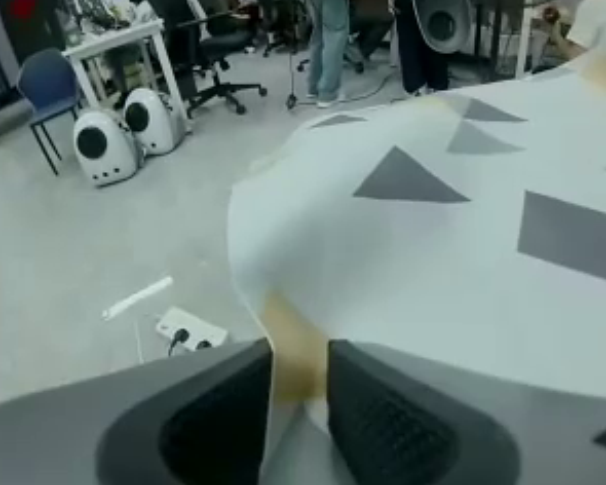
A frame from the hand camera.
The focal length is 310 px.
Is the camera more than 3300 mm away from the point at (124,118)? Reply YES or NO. NO
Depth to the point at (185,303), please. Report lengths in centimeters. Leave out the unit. 99.3
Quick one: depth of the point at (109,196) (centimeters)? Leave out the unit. 150.5
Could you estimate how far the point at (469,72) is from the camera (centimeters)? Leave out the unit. 212.8
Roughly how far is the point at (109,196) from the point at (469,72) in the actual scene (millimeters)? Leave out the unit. 2775
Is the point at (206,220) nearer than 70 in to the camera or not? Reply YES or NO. YES
